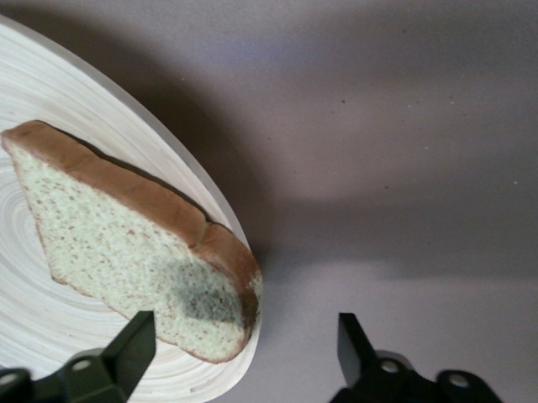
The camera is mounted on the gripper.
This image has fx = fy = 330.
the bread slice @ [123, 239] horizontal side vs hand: left
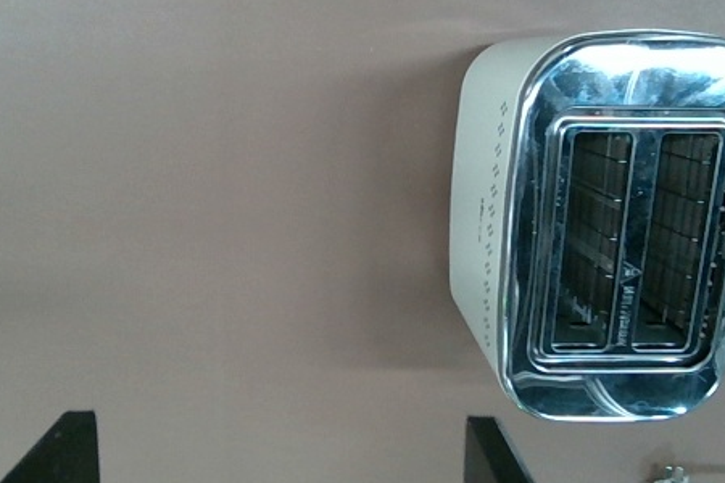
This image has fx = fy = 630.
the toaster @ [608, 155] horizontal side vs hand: right
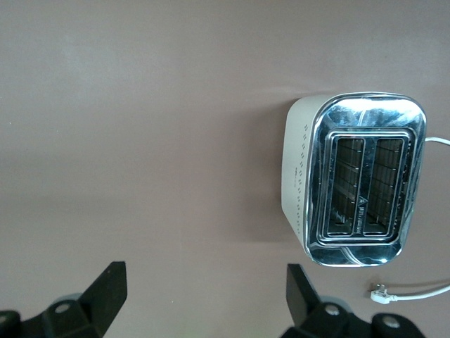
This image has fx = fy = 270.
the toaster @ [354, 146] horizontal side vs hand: right
